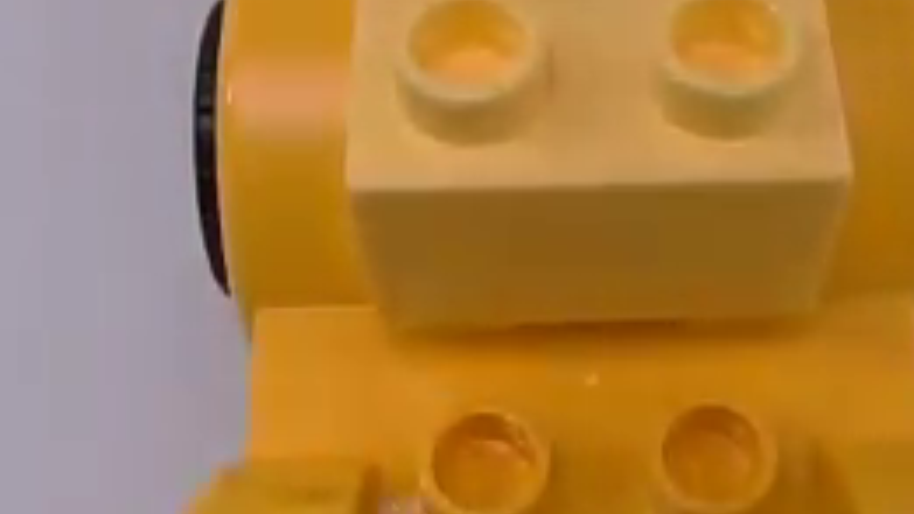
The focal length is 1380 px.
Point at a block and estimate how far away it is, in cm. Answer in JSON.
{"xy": [590, 82], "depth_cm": 8.8}
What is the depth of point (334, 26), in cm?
10.3
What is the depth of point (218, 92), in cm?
10.2
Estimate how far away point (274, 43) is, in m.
0.102
